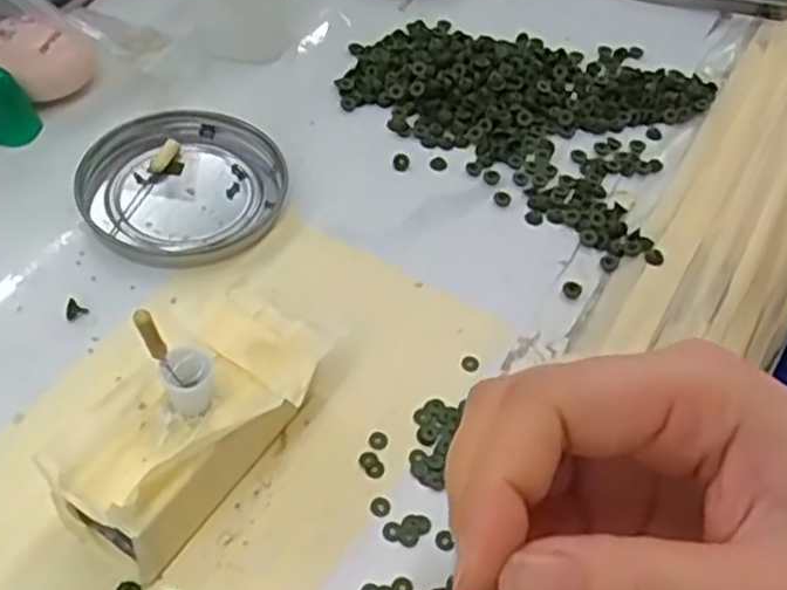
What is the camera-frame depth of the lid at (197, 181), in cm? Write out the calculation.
Opposite edges: (73, 187), (289, 187)
Actual size across the line of sight ≈ 8.6 cm
Size in pixels = 289 - 73 = 216 px
Focal length ≈ 830 px
Depth = focal length · actual size / size in pixels = 830 · 8.6 / 216 = 33.0 cm
